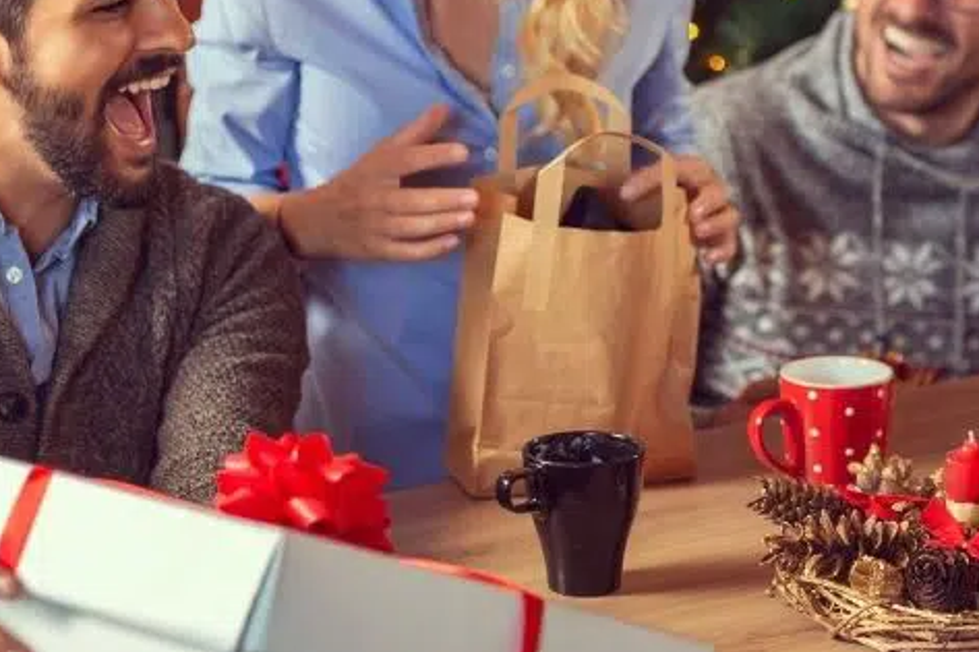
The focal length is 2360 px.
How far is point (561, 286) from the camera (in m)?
1.917
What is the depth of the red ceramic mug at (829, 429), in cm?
189.4
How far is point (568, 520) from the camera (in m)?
1.687
